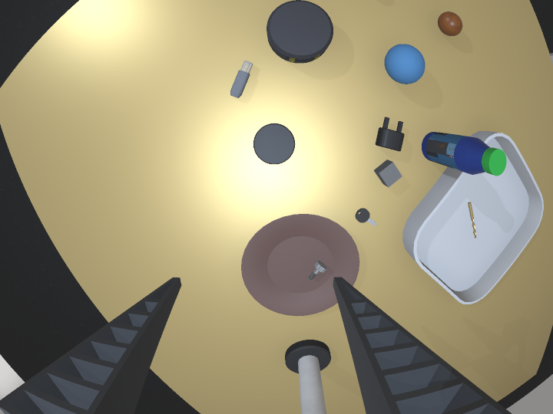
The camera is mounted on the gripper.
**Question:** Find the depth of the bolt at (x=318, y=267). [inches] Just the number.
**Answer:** 16.1

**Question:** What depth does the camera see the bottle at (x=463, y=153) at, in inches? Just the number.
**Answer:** 10.6

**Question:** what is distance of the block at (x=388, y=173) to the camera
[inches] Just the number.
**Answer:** 14.2

